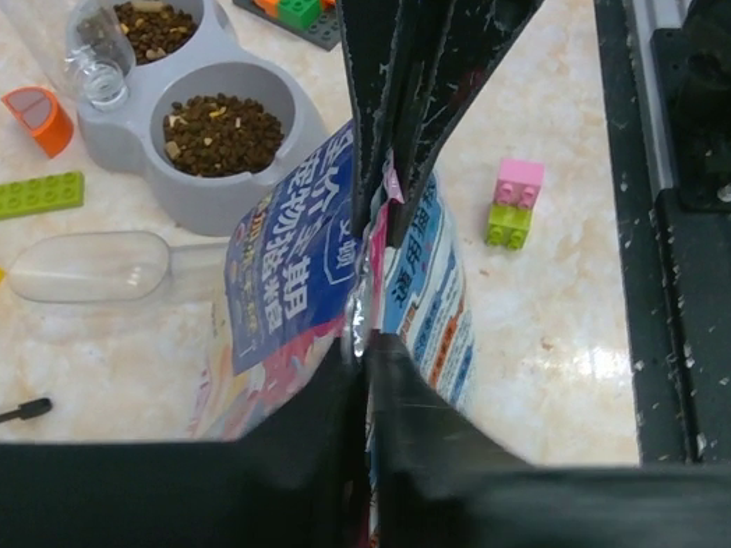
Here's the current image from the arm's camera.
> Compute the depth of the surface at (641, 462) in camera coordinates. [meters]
0.419m
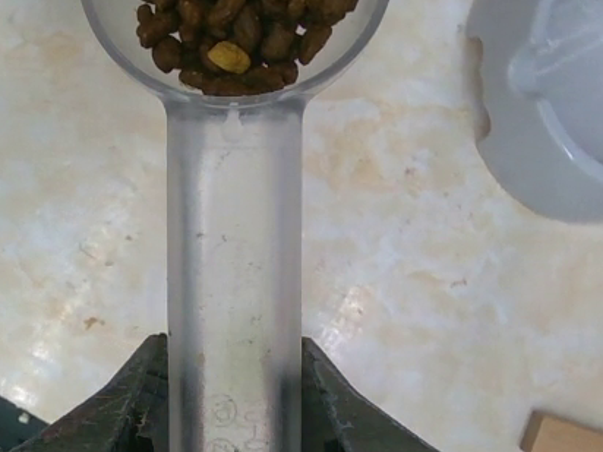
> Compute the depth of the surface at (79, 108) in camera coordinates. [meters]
0.332m
